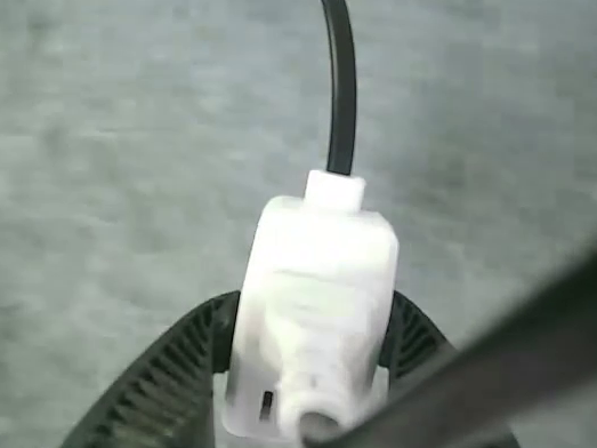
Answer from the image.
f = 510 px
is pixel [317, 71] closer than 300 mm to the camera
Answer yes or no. Yes
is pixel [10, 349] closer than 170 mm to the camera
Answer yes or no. No
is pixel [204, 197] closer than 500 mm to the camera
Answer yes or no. Yes
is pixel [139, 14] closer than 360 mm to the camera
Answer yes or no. Yes
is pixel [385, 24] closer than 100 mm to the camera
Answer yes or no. No
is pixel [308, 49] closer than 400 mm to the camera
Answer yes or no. Yes
